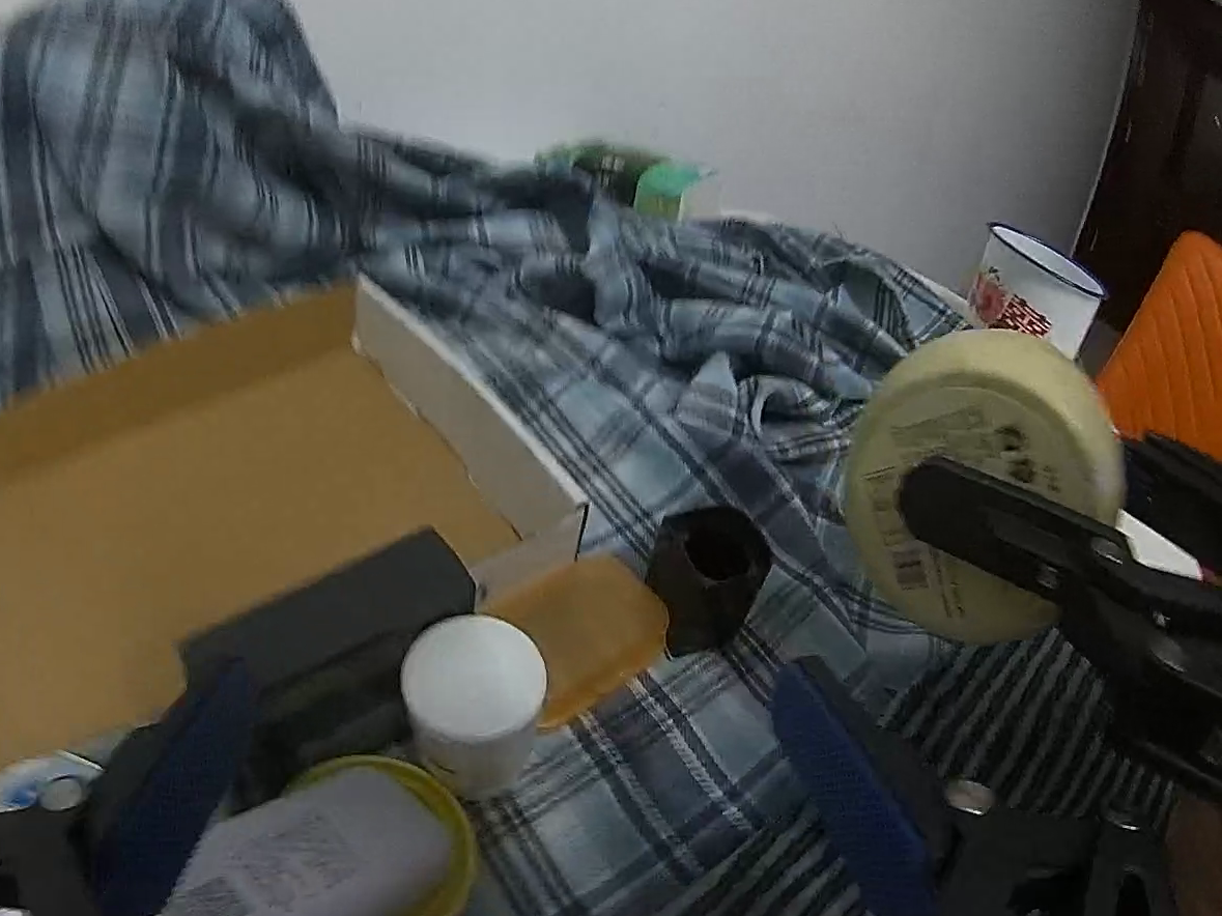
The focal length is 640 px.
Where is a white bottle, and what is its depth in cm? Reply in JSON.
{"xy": [477, 691], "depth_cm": 13.4}
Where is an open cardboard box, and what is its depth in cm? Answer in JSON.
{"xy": [187, 505], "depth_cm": 24.3}
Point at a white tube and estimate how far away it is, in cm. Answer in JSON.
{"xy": [301, 867], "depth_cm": 11.2}
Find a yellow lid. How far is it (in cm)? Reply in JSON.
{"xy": [435, 857], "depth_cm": 13.4}
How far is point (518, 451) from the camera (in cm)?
22.6
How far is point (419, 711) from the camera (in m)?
0.130
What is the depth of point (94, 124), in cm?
21.5
